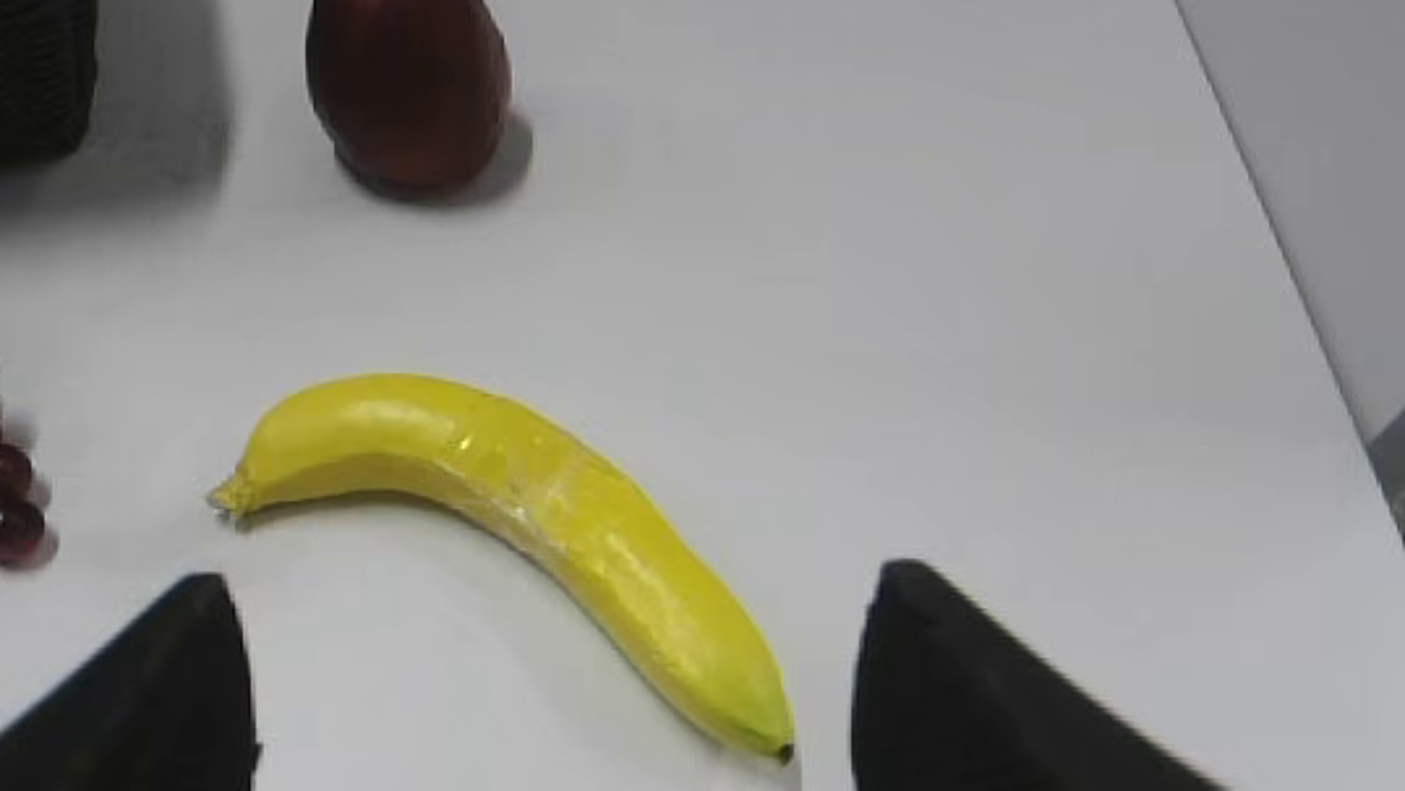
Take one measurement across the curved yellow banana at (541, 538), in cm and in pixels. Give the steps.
Actual size: about 15.7 cm
Edges: (267, 413), (766, 640)
Size in the image = sqrt((766 - 267)^2 + (640 - 413)^2) = 548 px
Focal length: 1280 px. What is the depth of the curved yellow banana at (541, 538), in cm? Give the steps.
Distance from the camera = focal length * actual size / size in the image = 1280 * 15.7 / 548 = 36.7 cm
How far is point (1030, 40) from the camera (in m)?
0.51
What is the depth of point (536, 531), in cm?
34.8
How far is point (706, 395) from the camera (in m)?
0.41
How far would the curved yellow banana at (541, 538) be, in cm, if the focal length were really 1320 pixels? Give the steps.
Distance from the camera = focal length * actual size / size in the image = 1320 * 15.7 / 548 = 37.8 cm
